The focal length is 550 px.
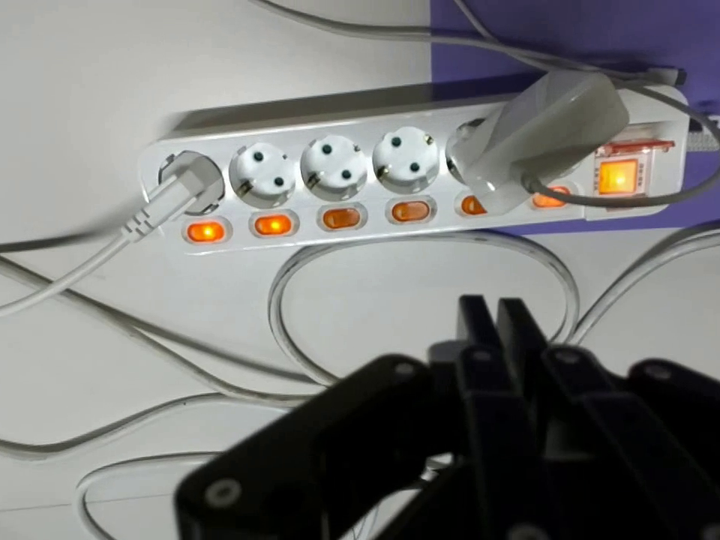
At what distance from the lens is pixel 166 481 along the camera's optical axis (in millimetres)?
473

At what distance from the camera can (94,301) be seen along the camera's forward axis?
40.6cm

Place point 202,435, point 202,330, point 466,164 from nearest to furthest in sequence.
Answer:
point 466,164 → point 202,330 → point 202,435

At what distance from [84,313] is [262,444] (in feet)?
1.162

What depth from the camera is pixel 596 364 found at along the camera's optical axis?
0.405 feet

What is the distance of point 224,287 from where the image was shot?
397mm

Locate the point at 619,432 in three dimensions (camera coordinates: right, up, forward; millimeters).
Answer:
(44, -28, 91)

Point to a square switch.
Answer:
(617, 176)

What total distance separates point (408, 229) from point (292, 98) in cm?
10.7

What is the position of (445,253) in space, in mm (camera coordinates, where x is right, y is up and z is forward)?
(59, 11, 377)

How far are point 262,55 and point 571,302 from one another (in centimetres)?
26.3

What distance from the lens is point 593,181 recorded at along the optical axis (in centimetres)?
31.4

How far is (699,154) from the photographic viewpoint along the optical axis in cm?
33.4

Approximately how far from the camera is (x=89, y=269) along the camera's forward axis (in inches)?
12.76

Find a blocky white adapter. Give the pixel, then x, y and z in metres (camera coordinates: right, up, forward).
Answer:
(565,124), at (0.086, 0.061, 0.227)

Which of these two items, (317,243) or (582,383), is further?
(317,243)

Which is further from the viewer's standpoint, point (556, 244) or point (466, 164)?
point (556, 244)

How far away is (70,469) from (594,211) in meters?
0.453

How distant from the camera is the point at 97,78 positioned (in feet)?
1.127
